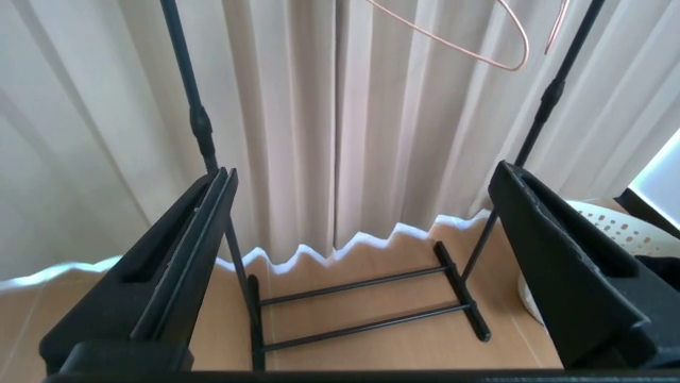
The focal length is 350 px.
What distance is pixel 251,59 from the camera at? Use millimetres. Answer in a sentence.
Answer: From the viewpoint of this photo, pixel 251,59 is 808 millimetres away.
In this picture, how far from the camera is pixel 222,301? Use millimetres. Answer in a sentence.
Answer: Pixel 222,301 lies at roughly 1263 millimetres from the camera.
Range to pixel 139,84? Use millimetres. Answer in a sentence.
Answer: Pixel 139,84 has a depth from the camera of 837 millimetres.
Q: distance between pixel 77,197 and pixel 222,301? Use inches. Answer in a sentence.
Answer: As the crow flies, pixel 77,197 to pixel 222,301 is 22.6 inches.
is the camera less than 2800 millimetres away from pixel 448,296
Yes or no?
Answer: Yes.
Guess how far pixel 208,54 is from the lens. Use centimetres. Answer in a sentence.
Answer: Pixel 208,54 appears at a camera distance of 79.9 centimetres.
